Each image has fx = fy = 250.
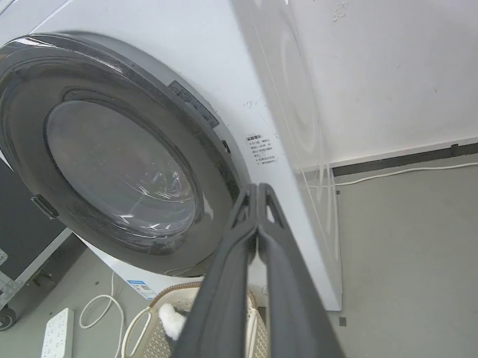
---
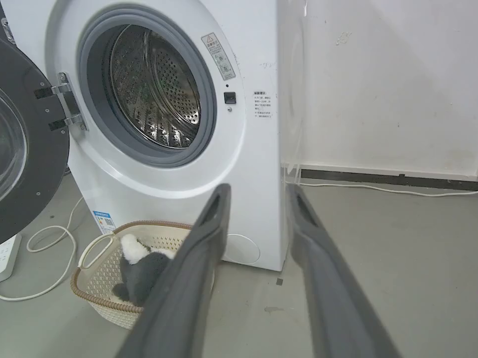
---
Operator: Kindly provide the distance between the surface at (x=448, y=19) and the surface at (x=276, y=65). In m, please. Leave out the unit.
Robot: 0.674
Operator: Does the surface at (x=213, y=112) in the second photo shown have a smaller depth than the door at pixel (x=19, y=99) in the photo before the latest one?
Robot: No
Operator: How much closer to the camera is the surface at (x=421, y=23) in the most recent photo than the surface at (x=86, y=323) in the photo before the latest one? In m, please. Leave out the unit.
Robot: 0.196
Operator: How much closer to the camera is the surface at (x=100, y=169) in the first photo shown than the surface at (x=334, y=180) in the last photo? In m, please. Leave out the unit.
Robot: 0.536
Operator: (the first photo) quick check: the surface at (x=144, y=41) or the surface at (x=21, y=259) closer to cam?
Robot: surface at (x=144, y=41)
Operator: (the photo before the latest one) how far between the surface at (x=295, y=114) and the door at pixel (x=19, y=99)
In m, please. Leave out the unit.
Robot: 0.427
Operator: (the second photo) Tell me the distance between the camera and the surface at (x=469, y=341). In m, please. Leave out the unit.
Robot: 0.466
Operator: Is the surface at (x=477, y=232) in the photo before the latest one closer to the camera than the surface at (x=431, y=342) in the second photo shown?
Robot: No
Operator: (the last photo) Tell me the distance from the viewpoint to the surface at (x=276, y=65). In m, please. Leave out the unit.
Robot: 0.391
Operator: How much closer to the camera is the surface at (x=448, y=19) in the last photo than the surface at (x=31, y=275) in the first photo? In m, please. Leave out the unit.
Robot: 0.387
